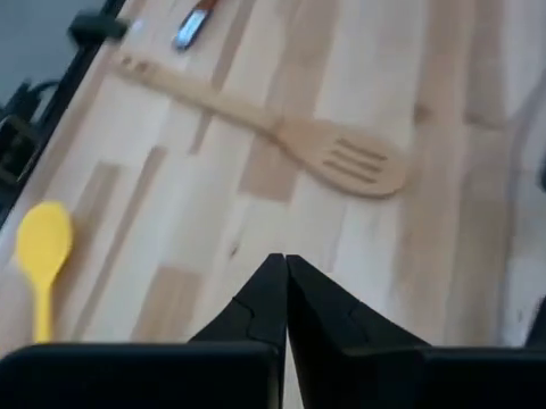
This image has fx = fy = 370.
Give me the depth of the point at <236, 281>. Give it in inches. ~11.2 inches
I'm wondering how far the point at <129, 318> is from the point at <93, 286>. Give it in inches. ~1.5 inches
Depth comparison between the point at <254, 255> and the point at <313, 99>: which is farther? the point at <313, 99>
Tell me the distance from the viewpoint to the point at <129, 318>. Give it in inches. ~10.7 inches
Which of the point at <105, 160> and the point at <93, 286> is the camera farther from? the point at <105, 160>
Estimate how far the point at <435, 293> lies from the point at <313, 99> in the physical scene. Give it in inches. ~7.8 inches
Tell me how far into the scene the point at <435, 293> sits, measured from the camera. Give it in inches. ~11.1 inches
